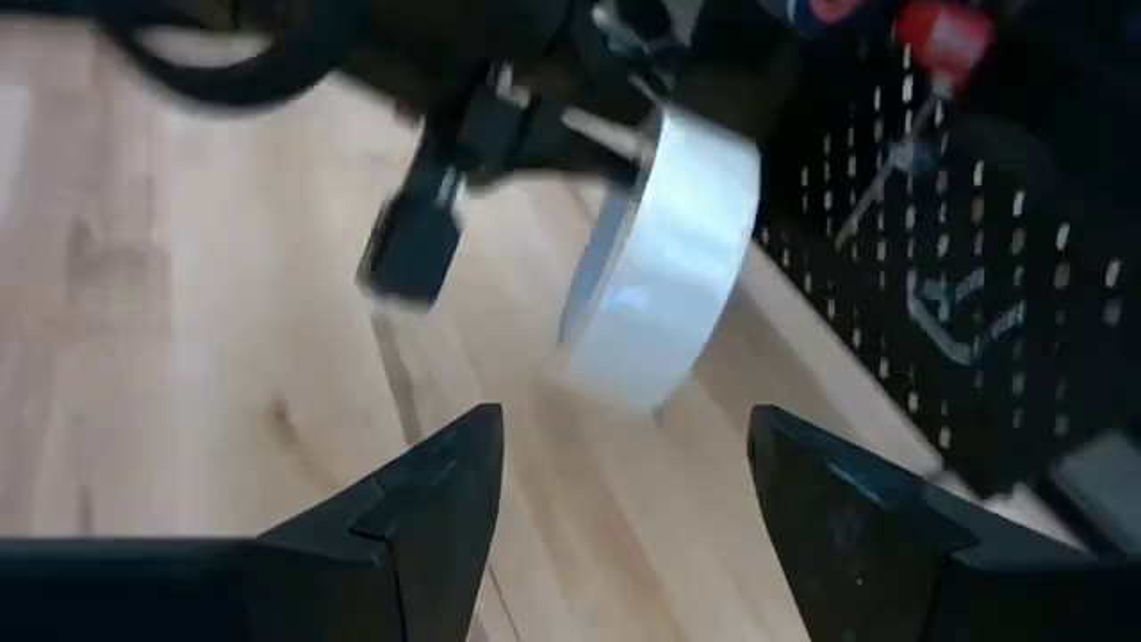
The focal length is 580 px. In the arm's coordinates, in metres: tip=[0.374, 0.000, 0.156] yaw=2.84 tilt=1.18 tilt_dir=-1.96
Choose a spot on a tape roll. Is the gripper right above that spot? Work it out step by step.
Tape roll: at (664, 257)
Spot straight below the gripper: below the image
Offset right in the image ≈ 0.021 m
Offset up in the image ≈ 0.077 m
Image right, in the arm's axes = (cos(yaw), sin(yaw)) = (cos(2.84), sin(2.84)) = (-0.955, 0.297)
Image up, in the arm's axes = (-sin(yaw), cos(yaw)) = (-0.297, -0.955)
Move = offset right × image right + offset up × image up = 0.021 × (-0.955, 0.297) + 0.077 × (-0.297, -0.955) = (-0.043, -0.067) m
Target = tip + move = (0.374, 0.000) + (-0.043, -0.067) = (0.331, -0.067) m
Distance to move = √((-0.043)² + (-0.067)²) = 0.080 m
Lined up (within 0.02 m)? 0.080 ≥ 0.02, so no
